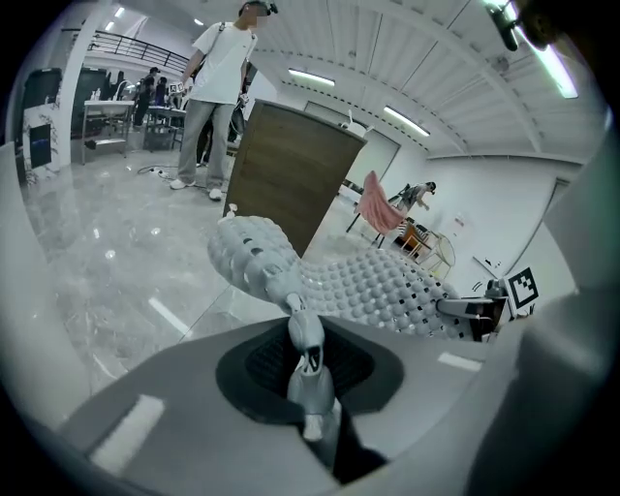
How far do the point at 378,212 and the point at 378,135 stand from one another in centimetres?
411.3

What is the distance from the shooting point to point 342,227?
2.106 m

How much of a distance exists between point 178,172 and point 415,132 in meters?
5.573

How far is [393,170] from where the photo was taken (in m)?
4.250

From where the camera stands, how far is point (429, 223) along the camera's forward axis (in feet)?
9.604

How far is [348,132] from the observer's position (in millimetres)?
436

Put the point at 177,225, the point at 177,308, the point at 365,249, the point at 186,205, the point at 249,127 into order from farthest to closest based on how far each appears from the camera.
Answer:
the point at 365,249, the point at 186,205, the point at 177,225, the point at 249,127, the point at 177,308

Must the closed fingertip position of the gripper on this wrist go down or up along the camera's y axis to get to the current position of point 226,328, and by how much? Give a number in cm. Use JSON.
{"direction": "down", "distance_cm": 26.1}

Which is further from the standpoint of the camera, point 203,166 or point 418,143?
point 418,143

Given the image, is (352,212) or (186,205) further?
(352,212)

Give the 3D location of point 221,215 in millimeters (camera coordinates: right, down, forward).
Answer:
(-666, -234, 1033)

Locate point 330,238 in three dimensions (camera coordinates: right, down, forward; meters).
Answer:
(0.257, -0.074, 1.575)

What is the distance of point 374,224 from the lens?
73.01 inches

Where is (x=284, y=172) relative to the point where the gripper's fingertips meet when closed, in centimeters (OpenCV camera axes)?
(-9.9, -34.4, 43.7)

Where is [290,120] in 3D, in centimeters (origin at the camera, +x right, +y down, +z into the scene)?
(-6.4, -47.1, 45.0)

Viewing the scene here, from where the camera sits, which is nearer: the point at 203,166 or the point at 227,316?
the point at 227,316

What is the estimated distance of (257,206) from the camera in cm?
63.1

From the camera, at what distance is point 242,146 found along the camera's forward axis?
52.1 centimetres

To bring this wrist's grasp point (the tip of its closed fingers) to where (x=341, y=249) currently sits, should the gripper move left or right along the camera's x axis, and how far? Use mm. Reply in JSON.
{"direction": "right", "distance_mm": 341}

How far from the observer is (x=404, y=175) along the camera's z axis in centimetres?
421.3

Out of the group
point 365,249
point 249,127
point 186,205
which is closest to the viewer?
point 249,127

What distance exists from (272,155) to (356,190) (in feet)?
16.696

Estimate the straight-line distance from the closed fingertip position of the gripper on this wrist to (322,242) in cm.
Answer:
129.9

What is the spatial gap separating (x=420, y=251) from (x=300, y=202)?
3.312 meters

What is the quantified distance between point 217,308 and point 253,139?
704mm

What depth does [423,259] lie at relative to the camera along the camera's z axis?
2.335 m

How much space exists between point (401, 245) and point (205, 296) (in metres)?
3.617
